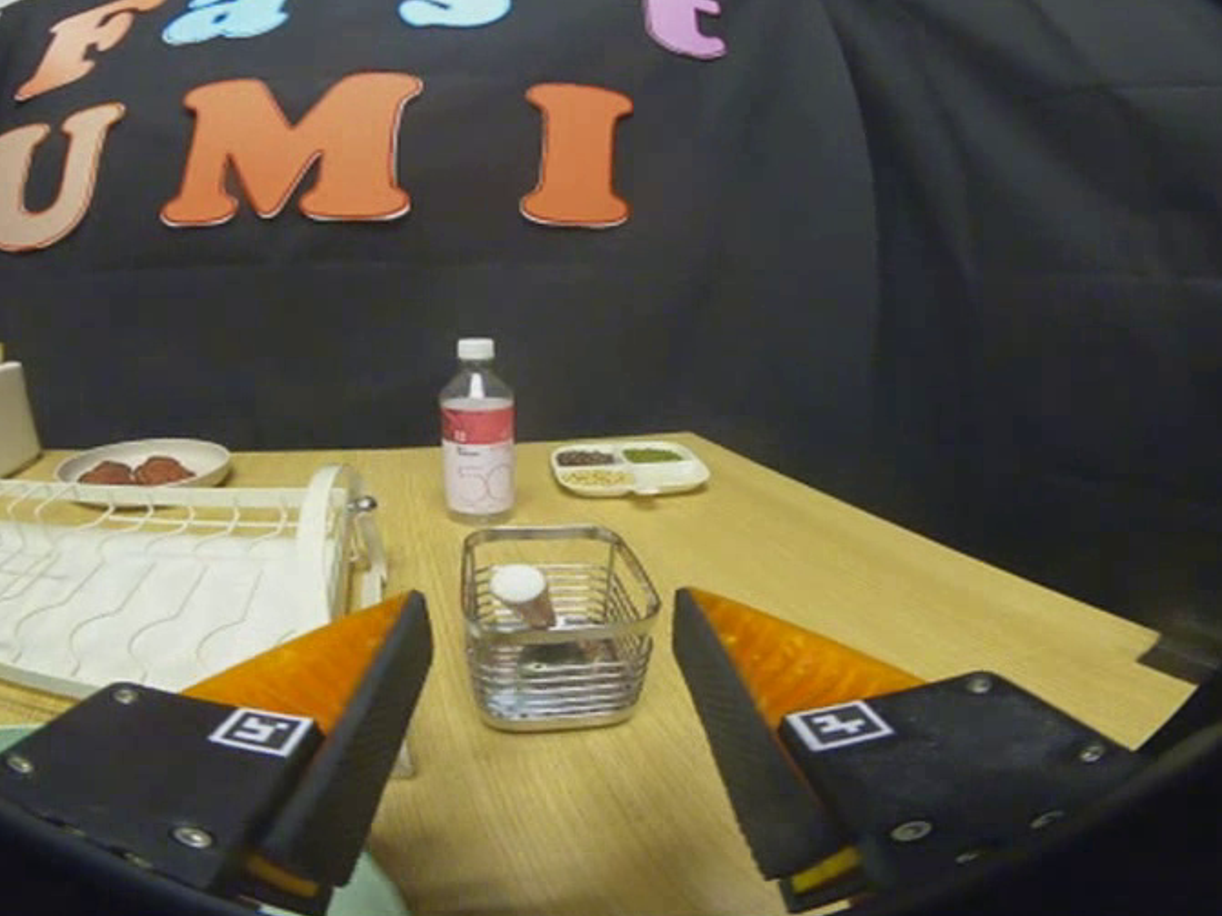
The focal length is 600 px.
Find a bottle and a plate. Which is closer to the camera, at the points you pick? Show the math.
Bottle: at (481, 401), depth ≈ 47.4 cm
Plate: at (641, 474), depth ≈ 59.7 cm
Depths: 47.4 < 59.7
Closer to the camera: bottle
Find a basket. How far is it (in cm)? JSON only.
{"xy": [554, 674], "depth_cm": 22.4}
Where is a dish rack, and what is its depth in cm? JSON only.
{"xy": [75, 587], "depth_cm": 28.8}
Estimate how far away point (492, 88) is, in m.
0.72
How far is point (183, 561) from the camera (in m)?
0.35
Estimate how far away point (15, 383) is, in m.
0.51
